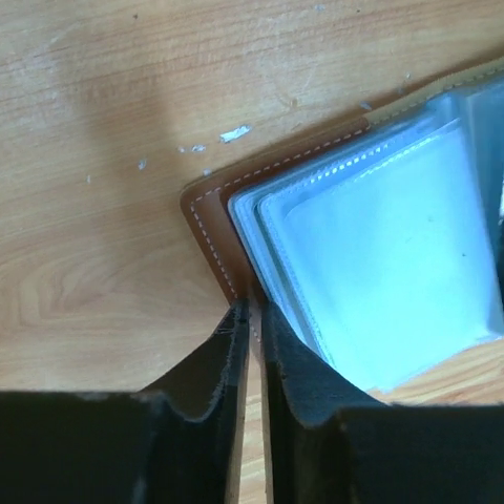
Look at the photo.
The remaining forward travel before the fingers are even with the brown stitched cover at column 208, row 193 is 0.6 in.
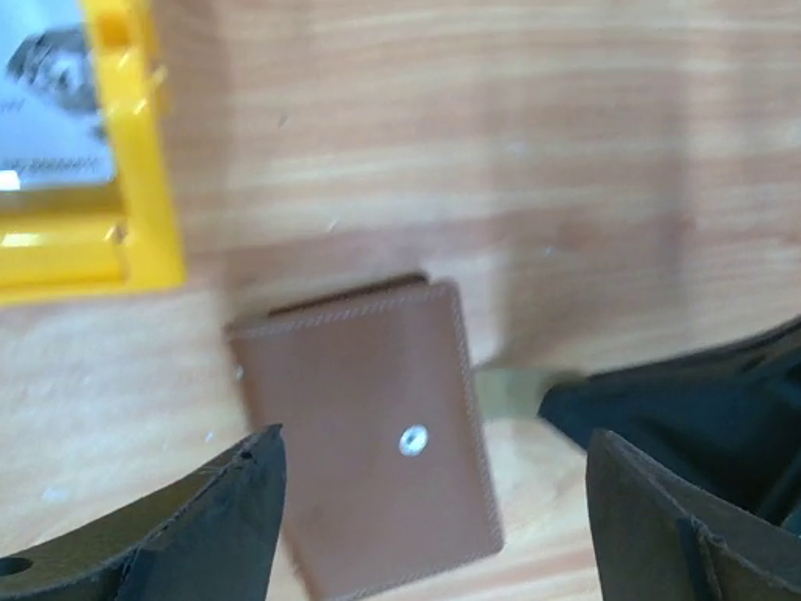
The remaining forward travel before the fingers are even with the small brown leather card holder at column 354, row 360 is 2.6 in.
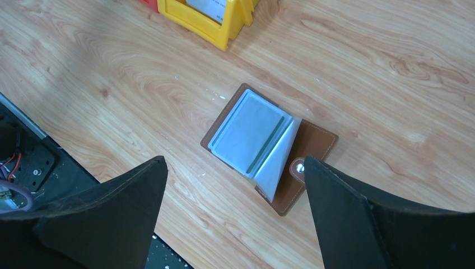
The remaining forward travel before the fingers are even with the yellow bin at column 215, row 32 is 8.4 in.
